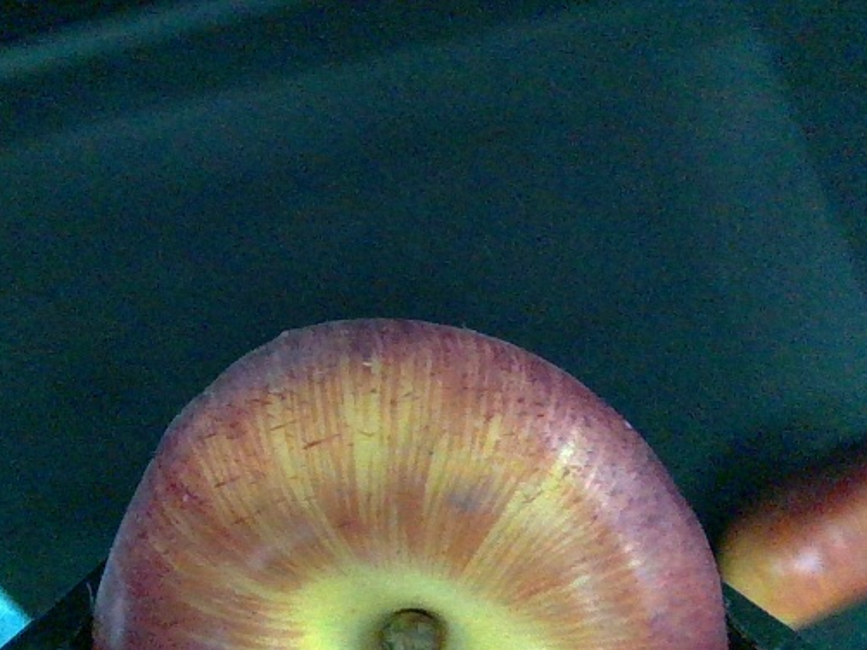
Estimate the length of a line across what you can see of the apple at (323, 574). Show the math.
Real size ≈ 6.4 cm
Edge pixels: (104, 574), (717, 574)
Apparent size = 717 − 104 = 613 px
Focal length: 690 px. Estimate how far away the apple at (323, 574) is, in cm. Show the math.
Depth = focal length × real size ÷ apparent size = 690 × 6.4 ÷ 613 = 7.2 cm
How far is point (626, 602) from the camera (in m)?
0.065
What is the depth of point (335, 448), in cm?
6.5
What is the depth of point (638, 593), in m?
0.065
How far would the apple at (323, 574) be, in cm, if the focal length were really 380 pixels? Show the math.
Depth = focal length × real size ÷ apparent size = 380 × 6.4 ÷ 613 = 4.0 cm
